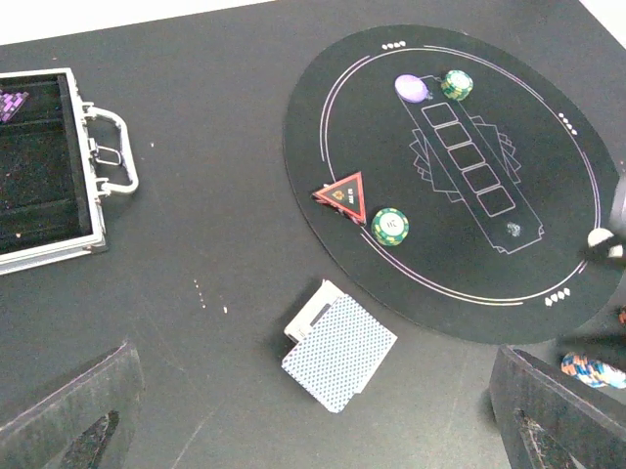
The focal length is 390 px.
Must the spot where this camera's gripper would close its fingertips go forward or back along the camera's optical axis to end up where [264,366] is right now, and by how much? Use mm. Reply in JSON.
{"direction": "forward", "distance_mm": 262}

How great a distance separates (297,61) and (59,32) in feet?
0.96

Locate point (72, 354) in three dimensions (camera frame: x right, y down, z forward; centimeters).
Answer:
(-21.1, 10.2, 33.2)

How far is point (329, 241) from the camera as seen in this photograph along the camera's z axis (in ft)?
1.38

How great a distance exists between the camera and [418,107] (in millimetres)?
525

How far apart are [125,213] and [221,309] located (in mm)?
141

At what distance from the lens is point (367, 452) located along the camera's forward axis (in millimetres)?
345

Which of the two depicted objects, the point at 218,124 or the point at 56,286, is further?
the point at 218,124

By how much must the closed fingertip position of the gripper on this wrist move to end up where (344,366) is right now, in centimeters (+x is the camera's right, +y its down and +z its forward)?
(2.6, 8.2, 24.3)

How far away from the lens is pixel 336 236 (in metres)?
0.42

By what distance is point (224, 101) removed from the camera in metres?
0.47

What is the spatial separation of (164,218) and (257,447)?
23.7 centimetres

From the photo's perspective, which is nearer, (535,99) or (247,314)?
(247,314)

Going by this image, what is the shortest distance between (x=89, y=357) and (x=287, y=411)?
0.18m

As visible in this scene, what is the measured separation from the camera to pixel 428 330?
0.40 meters

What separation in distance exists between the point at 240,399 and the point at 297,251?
154 millimetres

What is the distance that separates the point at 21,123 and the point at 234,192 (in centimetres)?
22.2

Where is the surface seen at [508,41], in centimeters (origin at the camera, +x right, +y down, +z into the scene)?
(32.2, -32.5, 63.1)

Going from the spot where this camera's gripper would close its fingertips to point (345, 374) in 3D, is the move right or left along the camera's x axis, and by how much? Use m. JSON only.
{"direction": "right", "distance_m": 0.027}

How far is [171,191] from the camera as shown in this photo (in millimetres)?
409

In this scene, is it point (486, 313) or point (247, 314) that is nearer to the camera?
point (247, 314)

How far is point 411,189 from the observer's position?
468 mm

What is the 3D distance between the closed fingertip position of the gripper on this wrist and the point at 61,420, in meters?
0.05

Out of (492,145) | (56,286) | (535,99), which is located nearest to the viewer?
(56,286)

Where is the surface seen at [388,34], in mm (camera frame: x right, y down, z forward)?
(113, -305, 575)

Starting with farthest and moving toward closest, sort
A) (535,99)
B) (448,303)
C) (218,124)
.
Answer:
(535,99) > (218,124) > (448,303)

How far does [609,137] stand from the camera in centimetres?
58.5
